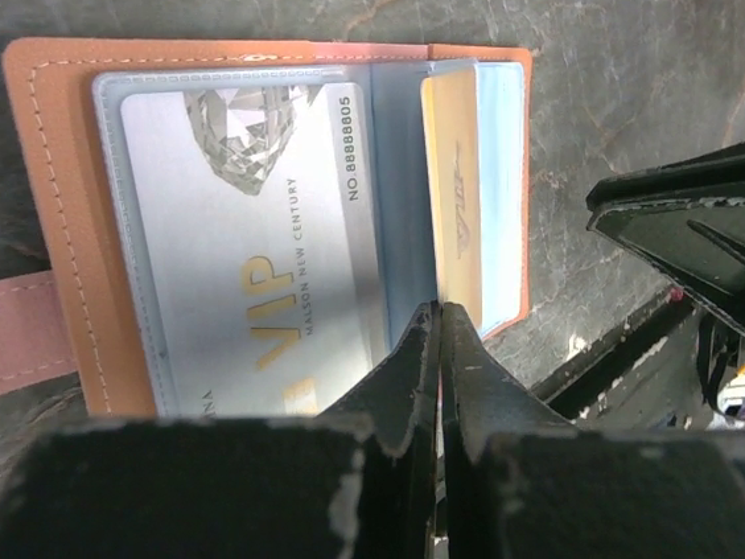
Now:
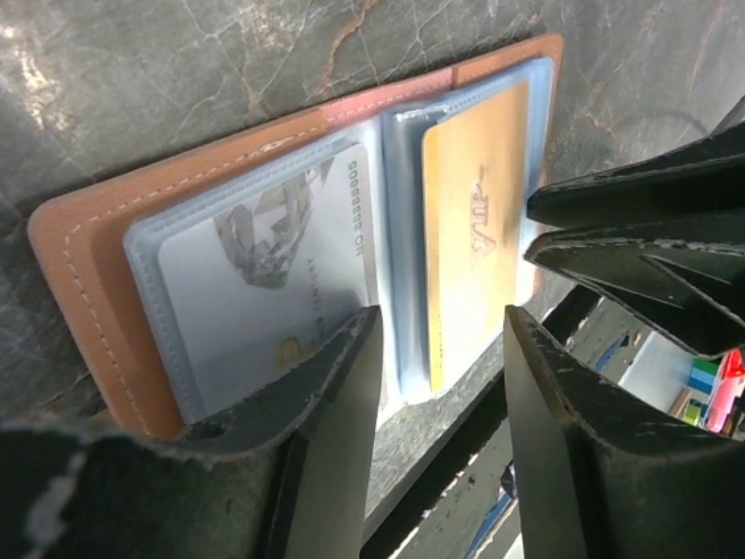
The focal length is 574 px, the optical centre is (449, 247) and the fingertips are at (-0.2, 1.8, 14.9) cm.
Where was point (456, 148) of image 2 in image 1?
[442, 109]
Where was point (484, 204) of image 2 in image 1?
[461, 186]
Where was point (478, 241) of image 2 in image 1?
[460, 226]
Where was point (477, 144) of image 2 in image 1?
[455, 117]
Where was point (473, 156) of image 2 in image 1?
[452, 127]
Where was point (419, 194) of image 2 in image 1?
[418, 135]
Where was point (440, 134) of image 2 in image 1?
[432, 86]
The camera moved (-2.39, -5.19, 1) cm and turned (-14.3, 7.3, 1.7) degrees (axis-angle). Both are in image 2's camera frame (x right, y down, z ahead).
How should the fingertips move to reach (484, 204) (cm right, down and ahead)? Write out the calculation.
Match in image 1: (461, 186)
Lens distortion: small
Without the rotation = (461, 186) rotated by (14.3, -7.3, -1.7) degrees = (382, 34)
Disparity in y = 34 - 204 = -170 px
Pixels from centre = 34 - 247 = -213 px
Depth = (focal length * move down - pixels from centre * move ahead) / disparity = (574 * (-5.19) - (-213) * 1) / (-170) = (-2979.06 - (-213)) / (-170) = -2766.06 / (-170) = 16.3 cm
Right of the camera = (x - centre x) * depth / focal length = (484 - 449) * 16.3 / 574 = 1.0 cm
Down from the camera = (y - centre y) * depth / focal length = (204 - 247) * 16.3 / 574 = -1.2 cm
From the fingertips = (right, down, depth) - fingertips = (1.0, -1.2, 16.3) - (-0.2, 1.8, 14.9) = (1.2, -3.0, 1.4) cm
Between the fingers? no
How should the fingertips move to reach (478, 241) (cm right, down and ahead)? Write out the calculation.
Match in image 1: (460, 226)
Lens distortion: small
Without the rotation = (460, 226) rotated by (14.3, -7.3, -1.7) degrees = (382, 78)
Disparity in y = 78 - 241 = -163 px
Pixels from centre = 78 - 247 = -169 px
Depth = (focal length * move down - pixels from centre * move ahead) / disparity = (574 * (-5.19) - (-169) * 1) / (-163) = (-2979.06 - (-169)) / (-163) = -2810.06 / (-163) = 17.2 cm
Right of the camera = (x - centre x) * depth / focal length = (478 - 449) * 17.2 / 574 = 0.9 cm
Down from the camera = (y - centre y) * depth / focal length = (241 - 247) * 17.2 / 574 = -0.2 cm
From the fingertips = (right, down, depth) - fingertips = (0.9, -0.2, 17.2) - (-0.2, 1.8, 14.9) = (1.1, -2.0, 2.3) cm
Between the fingers? no
